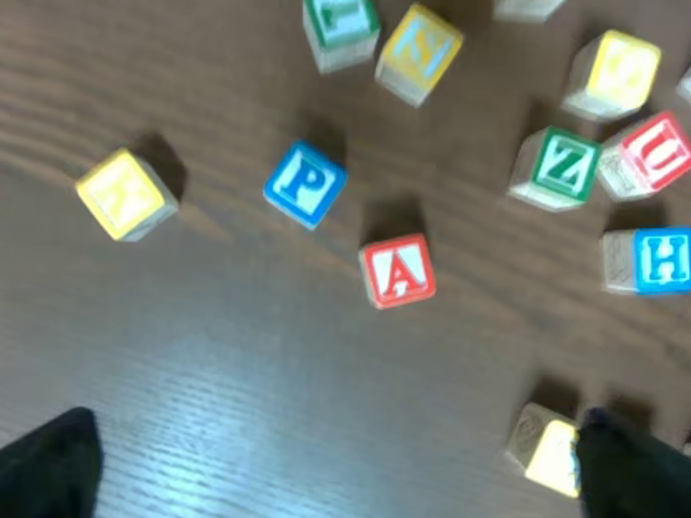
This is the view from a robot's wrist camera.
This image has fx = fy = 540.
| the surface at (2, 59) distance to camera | 10.7 in |
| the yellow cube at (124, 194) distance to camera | 9.8 in |
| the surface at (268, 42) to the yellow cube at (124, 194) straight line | 4.3 in |
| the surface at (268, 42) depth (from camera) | 11.1 in |
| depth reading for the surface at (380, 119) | 11.3 in |
